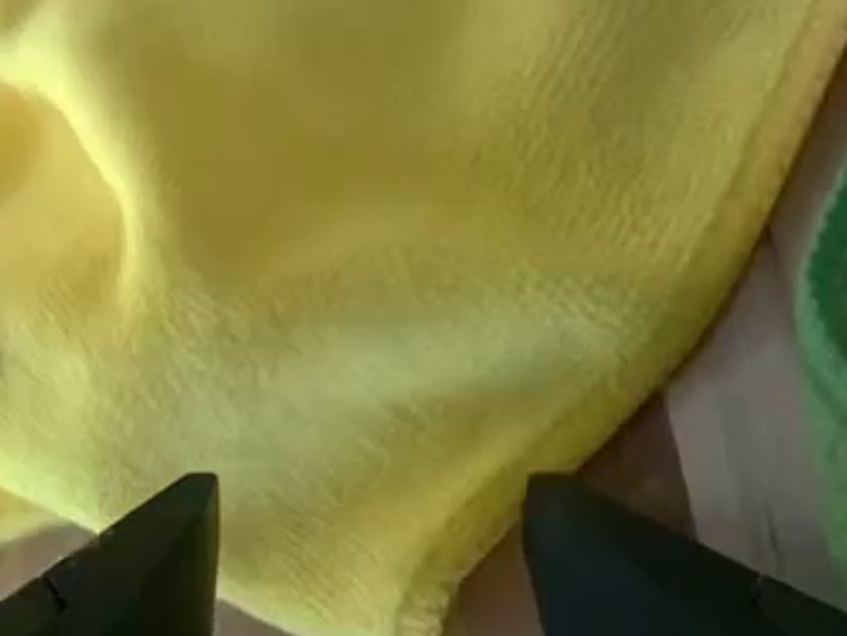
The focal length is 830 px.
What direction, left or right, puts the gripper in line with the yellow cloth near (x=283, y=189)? Left
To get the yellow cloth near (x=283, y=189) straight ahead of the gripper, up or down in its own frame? Up
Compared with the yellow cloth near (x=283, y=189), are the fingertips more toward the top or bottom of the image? Bottom
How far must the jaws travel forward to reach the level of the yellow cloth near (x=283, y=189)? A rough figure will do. 0.05 metres
